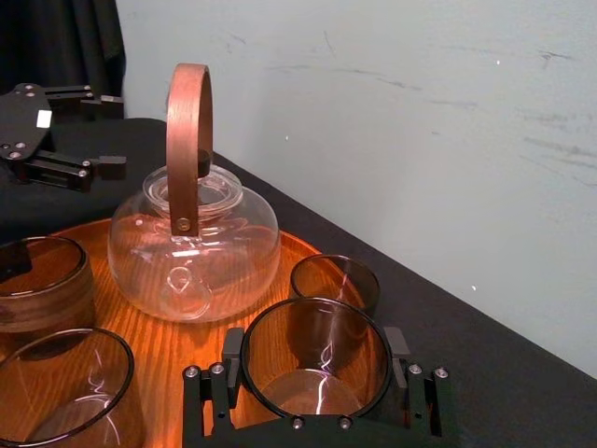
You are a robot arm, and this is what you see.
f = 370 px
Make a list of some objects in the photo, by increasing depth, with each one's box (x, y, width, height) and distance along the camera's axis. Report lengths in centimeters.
1. glass teapot: [108, 64, 172, 258]; 25.6 cm
2. round wooden tray: [59, 219, 260, 228]; 26.6 cm

